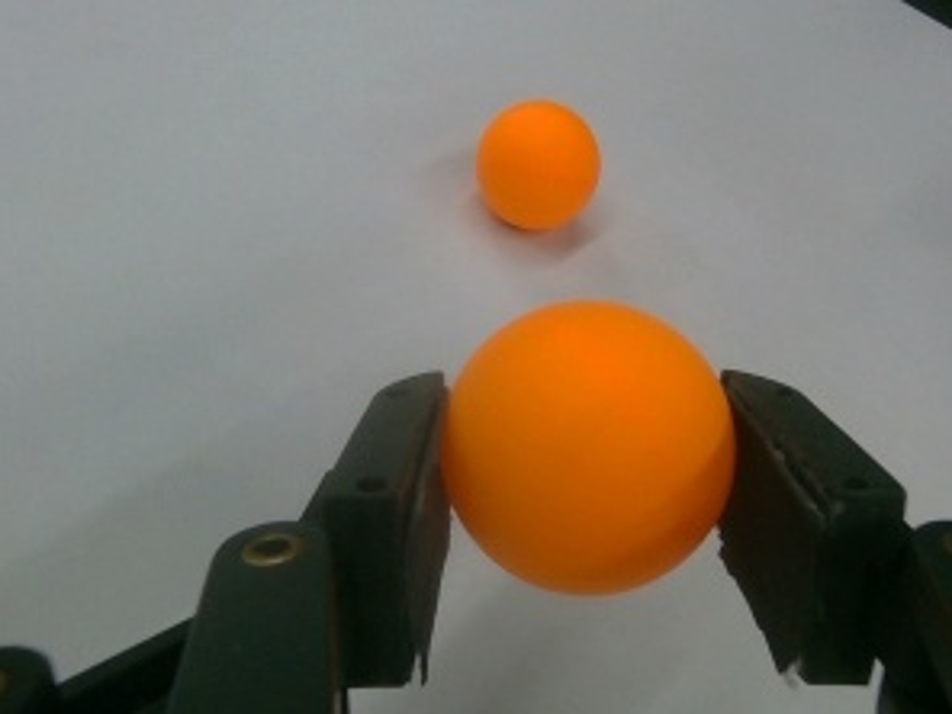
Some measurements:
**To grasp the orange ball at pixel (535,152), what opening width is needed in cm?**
3.7 centimeters

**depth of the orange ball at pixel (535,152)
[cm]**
21.0 centimeters

